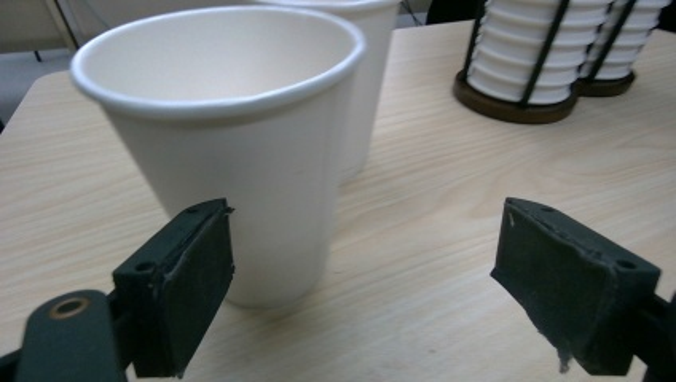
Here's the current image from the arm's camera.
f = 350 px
estimated depth of the cup at column 231, row 152: 10 centimetres
camera-nearest of point column 549, row 128 and point column 48, row 239: Point column 48, row 239
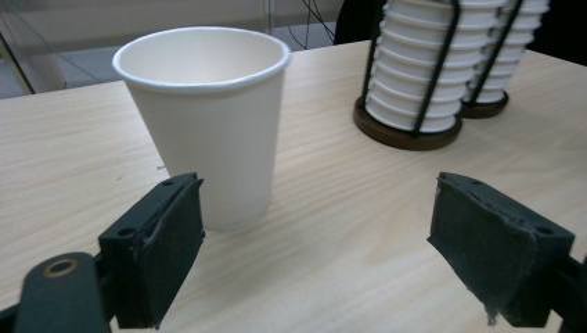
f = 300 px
estimated depth of point column 482, row 196: 8 centimetres
camera-nearest of the cup at column 206, row 118 and point column 175, row 65: The cup at column 206, row 118
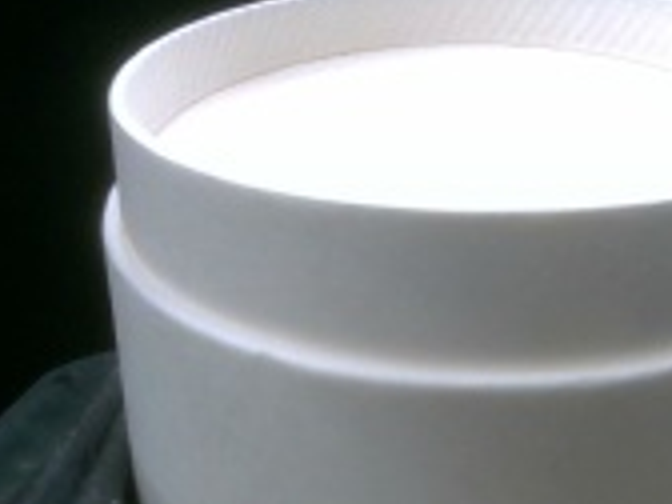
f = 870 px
estimated depth of the cup at column 474, row 462: 5 centimetres
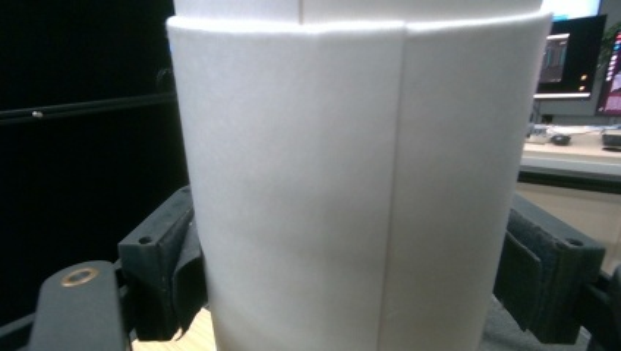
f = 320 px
estimated depth of point column 460, row 177: 5 centimetres
